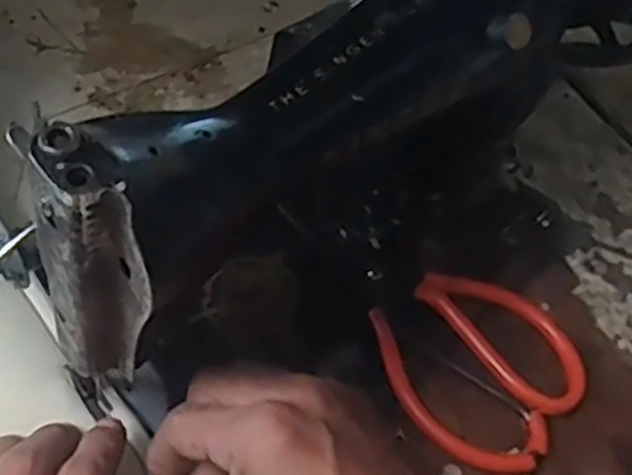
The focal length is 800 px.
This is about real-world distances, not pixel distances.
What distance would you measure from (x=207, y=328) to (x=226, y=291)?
0.028 m

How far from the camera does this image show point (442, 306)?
46.7cm

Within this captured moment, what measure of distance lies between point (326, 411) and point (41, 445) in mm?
121

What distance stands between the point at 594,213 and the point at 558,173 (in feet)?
0.114

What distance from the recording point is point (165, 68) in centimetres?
54.0

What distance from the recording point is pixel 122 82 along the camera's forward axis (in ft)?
1.736

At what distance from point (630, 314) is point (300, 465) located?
26.0 centimetres

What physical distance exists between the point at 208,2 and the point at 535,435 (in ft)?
1.189

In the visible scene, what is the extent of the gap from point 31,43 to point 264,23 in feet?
0.563

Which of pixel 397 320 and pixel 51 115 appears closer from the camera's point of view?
pixel 397 320

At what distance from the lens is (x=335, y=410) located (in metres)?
0.341

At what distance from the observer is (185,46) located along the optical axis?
553 mm

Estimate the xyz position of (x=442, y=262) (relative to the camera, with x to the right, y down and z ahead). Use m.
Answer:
(0.070, 0.013, 0.477)

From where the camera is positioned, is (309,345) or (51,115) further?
(51,115)

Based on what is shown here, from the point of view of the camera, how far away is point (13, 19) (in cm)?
54.4

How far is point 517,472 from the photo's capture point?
42.3 centimetres

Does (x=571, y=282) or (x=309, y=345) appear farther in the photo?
(x=571, y=282)

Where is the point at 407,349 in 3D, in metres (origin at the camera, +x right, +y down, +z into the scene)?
(0.047, 0.058, 0.453)

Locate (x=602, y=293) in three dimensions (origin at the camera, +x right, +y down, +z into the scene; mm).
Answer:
(163, 30, 500)

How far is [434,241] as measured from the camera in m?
0.473

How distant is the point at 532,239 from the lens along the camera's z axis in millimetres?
513
